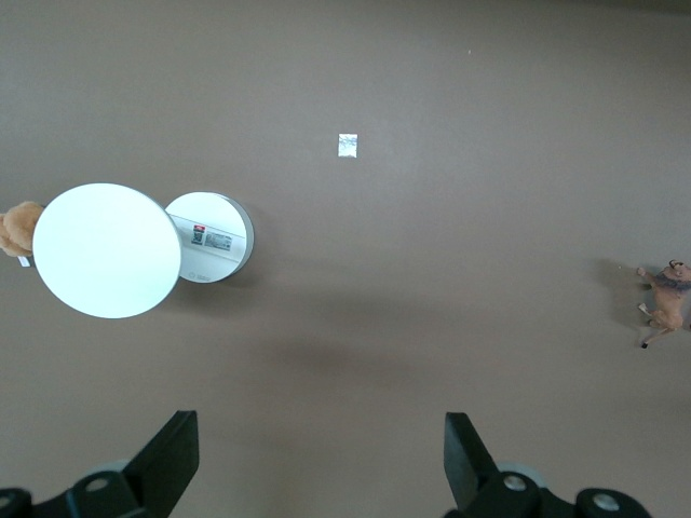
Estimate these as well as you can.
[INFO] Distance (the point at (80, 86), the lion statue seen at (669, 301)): 81 centimeters
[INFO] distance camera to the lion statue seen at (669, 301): 52 centimeters
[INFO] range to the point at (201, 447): 61 centimeters
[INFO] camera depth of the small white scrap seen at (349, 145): 55 centimeters
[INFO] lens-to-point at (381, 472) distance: 61 centimeters
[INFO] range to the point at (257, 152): 55 centimeters
